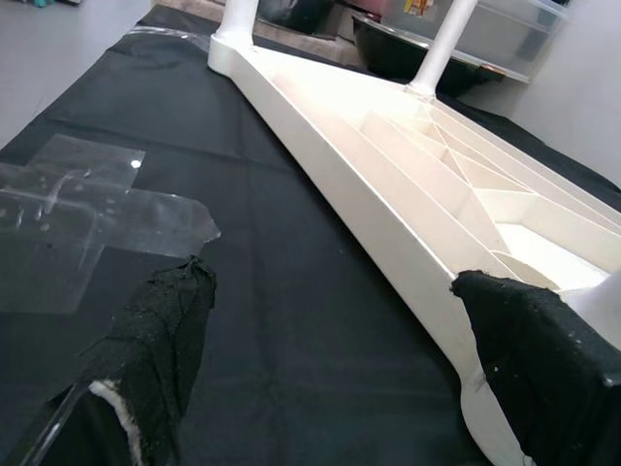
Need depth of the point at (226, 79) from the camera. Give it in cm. approx. 47.1 cm
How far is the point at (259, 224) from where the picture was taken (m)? approx. 0.258 m
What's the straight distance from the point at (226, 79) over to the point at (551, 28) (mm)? approx. 751 mm
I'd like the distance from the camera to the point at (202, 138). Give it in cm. approx. 32.7 cm
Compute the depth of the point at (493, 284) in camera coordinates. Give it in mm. approx. 88 mm
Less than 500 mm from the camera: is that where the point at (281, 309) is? yes
